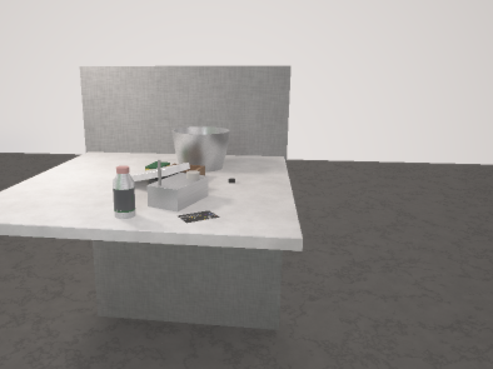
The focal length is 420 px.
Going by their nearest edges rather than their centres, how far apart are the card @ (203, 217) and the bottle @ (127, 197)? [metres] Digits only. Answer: 0.10
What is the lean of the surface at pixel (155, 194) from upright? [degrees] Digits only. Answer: 0
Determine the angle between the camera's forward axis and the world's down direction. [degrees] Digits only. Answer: 75
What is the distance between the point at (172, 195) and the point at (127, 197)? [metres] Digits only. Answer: 0.11
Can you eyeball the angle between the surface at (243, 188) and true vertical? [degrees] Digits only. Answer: 90
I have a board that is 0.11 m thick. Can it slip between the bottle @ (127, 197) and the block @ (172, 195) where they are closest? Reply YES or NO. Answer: NO.
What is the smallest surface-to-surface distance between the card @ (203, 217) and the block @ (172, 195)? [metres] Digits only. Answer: 0.03
